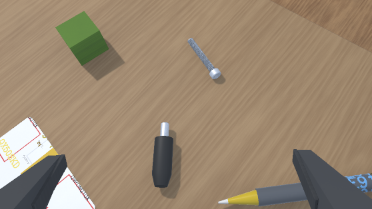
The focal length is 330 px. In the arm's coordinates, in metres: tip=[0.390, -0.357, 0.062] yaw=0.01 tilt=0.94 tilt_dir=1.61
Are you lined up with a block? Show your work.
Block: pixel (82, 38)
Spot straight below the gripper: (193, 196)
Error right in the image: about -0.078 m
Error up in the image: about 0.107 m
Image right, in the arm's axes = (cos(yaw), sin(yaw)) = (cos(0.01), sin(0.01)) = (1.000, 0.010)
Image up, in the arm's axes = (-sin(yaw), cos(yaw)) = (-0.010, 1.000)
Move = error right * image right + error up * image up = -0.078 * (1.000, 0.010) + 0.107 * (-0.010, 1.000) = (-0.079, 0.106) m
Target = tip + move = (0.390, -0.357) + (-0.079, 0.106) = (0.311, -0.251) m
Distance to move = sqrt((-0.079)^2 + 0.106^2) = 0.132 m
Lined up (within 0.02 m)? 0.132 >= 0.02, so no
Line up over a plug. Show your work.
Plug: pixel (163, 158)
Spot straight below the gripper: (193, 196)
Error right in the image: about -0.018 m
Error up in the image: about 0.021 m
Image right, in the arm's axes = (cos(yaw), sin(yaw)) = (cos(0.01), sin(0.01)) = (1.000, 0.010)
Image up, in the arm's axes = (-sin(yaw), cos(yaw)) = (-0.010, 1.000)
Move = error right * image right + error up * image up = -0.018 * (1.000, 0.010) + 0.021 * (-0.010, 1.000) = (-0.018, 0.021) m
Target = tip + move = (0.390, -0.357) + (-0.018, 0.021) = (0.372, -0.336) m
Distance to move = sqrt((-0.018)^2 + 0.021^2) = 0.028 m
Already lined up (within 0.02 m)? 0.028 >= 0.02, so no
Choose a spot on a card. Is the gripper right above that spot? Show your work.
Card: pixel (22, 157)
Spot straight below the gripper: (193, 196)
Error right in the image: about -0.115 m
Error up in the image: about 0.027 m
Image right, in the arm's axes = (cos(yaw), sin(yaw)) = (cos(0.01), sin(0.01)) = (1.000, 0.010)
Image up, in the arm's axes = (-sin(yaw), cos(yaw)) = (-0.010, 1.000)
Move = error right * image right + error up * image up = -0.115 * (1.000, 0.010) + 0.027 * (-0.010, 1.000) = (-0.115, 0.026) m
Target = tip + move = (0.390, -0.357) + (-0.115, 0.026) = (0.275, -0.331) m
Distance to move = sqrt((-0.115)^2 + 0.026^2) = 0.118 m
Lined up (within 0.02 m)? 0.118 >= 0.02, so no
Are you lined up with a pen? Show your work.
Pen: pixel (298, 192)
Spot straight below the gripper: (193, 196)
Error right in the image: about 0.061 m
Error up in the image: about -0.001 m
Image right, in the arm's axes = (cos(yaw), sin(yaw)) = (cos(0.01), sin(0.01)) = (1.000, 0.010)
Image up, in the arm's axes = (-sin(yaw), cos(yaw)) = (-0.010, 1.000)
Move = error right * image right + error up * image up = 0.061 * (1.000, 0.010) + (-0.001) * (-0.010, 1.000) = (0.061, 0.000) m
Target = tip + move = (0.390, -0.357) + (0.061, 0.000) = (0.451, -0.357) m
Distance to move = sqrt(0.061^2 + 0.000^2) = 0.061 m
Lined up (within 0.02 m)? 0.061 >= 0.02, so no
